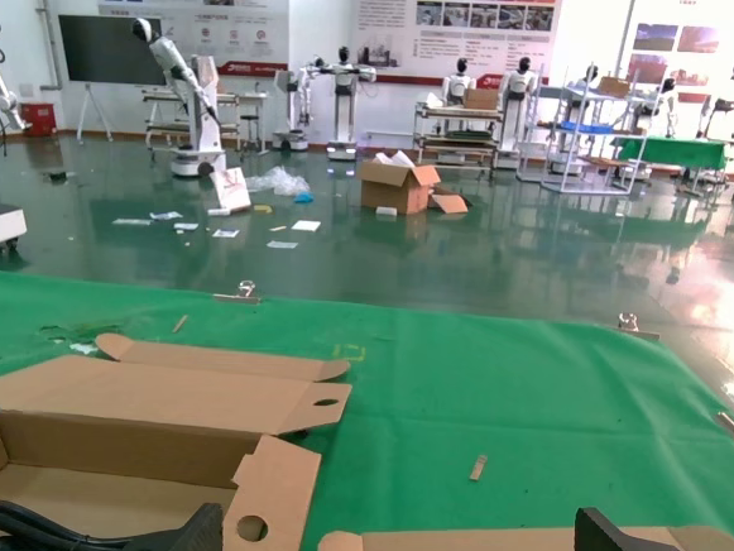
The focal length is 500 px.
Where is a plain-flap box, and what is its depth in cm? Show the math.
Location: (401, 188)
Endpoints: (362, 186), (429, 190)
Size in pixels = √((429 − 362)² + (190 − 186)²) = 67 px
Physical size ≈ 55.6 cm
Distance = focal length × physical size ÷ size in pixels = 500 × 55.6 ÷ 67 = 414.9 cm
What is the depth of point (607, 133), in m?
4.54
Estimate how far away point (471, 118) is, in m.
5.13
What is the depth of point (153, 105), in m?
5.53
